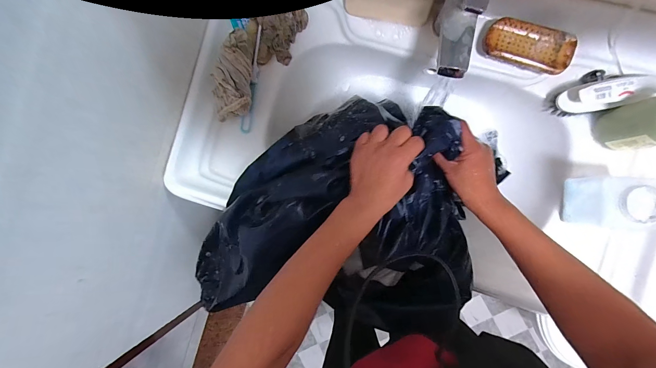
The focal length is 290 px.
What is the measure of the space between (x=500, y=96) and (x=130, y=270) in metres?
0.760

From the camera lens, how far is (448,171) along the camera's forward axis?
42.4cm

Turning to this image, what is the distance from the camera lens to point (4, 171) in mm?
296

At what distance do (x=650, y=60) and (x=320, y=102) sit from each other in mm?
546

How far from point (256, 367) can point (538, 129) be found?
1.923 feet

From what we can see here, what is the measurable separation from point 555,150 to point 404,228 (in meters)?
0.335

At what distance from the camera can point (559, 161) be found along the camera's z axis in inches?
20.12

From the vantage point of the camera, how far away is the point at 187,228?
663mm

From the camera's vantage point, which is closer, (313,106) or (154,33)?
(154,33)

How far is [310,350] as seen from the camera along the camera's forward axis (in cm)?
133.0

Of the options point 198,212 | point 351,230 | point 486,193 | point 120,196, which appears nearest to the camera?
point 351,230

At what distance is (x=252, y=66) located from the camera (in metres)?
0.542

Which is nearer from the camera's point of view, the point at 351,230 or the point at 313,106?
the point at 351,230

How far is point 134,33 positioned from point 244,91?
0.170 metres

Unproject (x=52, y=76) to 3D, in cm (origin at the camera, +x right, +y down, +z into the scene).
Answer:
(-29.1, -11.4, 30.8)

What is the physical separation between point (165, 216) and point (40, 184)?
239mm

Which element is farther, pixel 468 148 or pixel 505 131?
pixel 505 131

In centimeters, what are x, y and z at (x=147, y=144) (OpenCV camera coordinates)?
(-29.6, -6.5, 48.0)

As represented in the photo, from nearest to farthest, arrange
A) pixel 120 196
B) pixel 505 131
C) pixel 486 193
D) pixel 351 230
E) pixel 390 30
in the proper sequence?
pixel 351 230 < pixel 486 193 < pixel 120 196 < pixel 390 30 < pixel 505 131

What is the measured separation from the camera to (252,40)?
0.536m

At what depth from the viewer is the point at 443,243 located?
429 mm

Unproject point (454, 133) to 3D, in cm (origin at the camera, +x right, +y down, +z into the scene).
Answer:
(17.2, -6.9, 39.9)

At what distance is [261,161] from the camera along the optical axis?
47.0 centimetres
